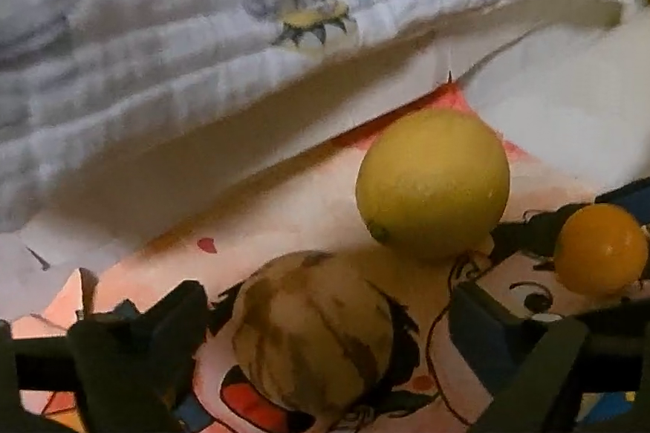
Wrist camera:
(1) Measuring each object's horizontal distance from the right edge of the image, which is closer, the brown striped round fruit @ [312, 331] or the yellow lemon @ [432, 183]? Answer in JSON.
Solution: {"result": "the yellow lemon"}
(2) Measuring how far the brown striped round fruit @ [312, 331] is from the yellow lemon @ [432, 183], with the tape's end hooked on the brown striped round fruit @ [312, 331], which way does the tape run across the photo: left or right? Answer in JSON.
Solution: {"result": "right"}
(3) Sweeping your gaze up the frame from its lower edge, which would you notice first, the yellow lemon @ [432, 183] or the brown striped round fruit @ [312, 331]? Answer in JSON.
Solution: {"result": "the brown striped round fruit"}
